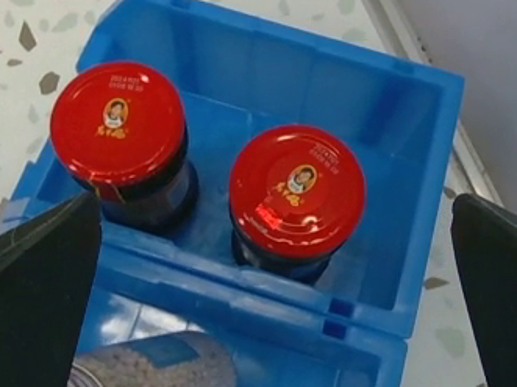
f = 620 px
### from the fingertips, is the big blue divided bin located at x=247, y=75 under 13 centimeters away
a. No
b. Yes
a. No

